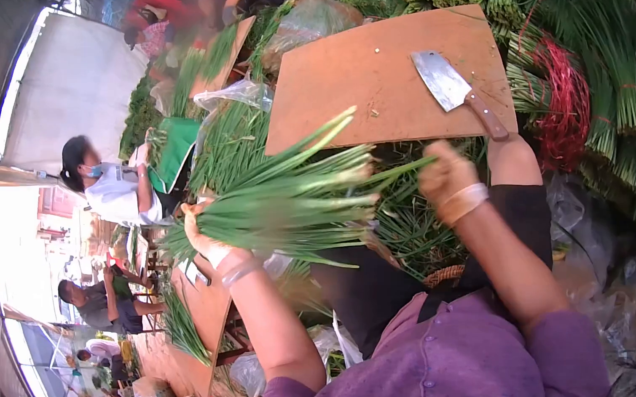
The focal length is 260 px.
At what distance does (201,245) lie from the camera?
0.36m

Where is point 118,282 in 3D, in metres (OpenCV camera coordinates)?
(-1.517, 0.655, 1.467)

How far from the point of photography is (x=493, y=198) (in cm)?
45.7

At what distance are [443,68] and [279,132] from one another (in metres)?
0.47

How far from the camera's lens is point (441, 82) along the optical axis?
0.48 meters

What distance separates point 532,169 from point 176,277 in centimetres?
124.0

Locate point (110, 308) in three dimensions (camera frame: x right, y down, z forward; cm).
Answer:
(-148.2, 81.1, 129.0)

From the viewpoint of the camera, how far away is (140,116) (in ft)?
7.62

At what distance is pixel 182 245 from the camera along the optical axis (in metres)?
0.41

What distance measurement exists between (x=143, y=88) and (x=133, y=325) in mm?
2552

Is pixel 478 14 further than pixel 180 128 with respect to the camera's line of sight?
No

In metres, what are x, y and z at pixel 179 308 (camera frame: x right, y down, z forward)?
(-0.589, 0.474, 0.923)

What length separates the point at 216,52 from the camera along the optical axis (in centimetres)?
113.4

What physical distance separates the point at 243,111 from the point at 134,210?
69.6 centimetres

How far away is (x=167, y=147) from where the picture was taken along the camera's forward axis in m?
1.15

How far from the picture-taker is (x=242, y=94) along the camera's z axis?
967 mm

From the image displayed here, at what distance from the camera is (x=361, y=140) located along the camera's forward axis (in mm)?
584

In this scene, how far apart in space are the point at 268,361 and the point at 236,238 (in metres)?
0.19

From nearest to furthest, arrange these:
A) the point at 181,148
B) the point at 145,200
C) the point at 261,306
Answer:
the point at 261,306 < the point at 145,200 < the point at 181,148

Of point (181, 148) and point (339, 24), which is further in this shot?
point (181, 148)

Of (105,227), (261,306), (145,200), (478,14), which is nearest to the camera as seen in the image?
(261,306)

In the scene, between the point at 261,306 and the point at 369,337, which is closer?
the point at 261,306

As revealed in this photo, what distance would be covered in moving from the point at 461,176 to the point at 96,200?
1.34 metres
